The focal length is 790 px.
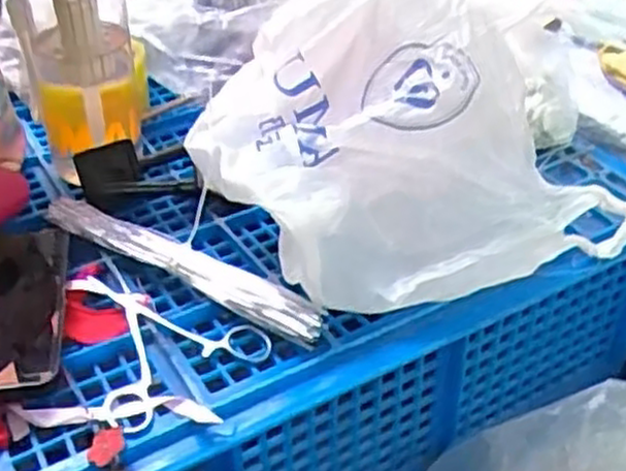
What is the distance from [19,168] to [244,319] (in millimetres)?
268

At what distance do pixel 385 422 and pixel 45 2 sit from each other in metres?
0.451

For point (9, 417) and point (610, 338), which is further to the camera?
point (610, 338)

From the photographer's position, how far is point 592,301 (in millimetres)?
630

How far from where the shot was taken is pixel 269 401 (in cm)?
47.8

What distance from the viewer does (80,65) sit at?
2.011 ft

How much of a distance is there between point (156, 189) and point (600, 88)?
483 mm

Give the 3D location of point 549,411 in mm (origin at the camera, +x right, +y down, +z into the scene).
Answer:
(155, 115, 535)

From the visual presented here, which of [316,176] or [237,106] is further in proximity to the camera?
[237,106]

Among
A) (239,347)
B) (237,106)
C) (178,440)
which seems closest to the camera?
(178,440)

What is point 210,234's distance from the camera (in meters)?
0.626

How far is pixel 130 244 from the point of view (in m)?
0.583

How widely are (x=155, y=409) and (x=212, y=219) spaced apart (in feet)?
0.624

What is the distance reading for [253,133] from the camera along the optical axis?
0.548 meters

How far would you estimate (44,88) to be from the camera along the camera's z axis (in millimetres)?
657

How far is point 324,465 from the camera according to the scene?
1.794 feet

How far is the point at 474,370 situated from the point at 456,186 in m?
0.146

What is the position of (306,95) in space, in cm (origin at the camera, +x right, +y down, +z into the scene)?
(-0.4, -9.9, 56.0)

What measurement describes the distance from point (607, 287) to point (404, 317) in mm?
198

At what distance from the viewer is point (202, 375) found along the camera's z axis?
1.645 feet

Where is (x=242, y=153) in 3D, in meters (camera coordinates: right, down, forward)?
(-0.048, -0.056, 0.540)

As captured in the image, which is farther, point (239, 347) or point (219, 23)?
point (219, 23)

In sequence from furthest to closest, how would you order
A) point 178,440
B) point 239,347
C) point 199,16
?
point 199,16 → point 239,347 → point 178,440
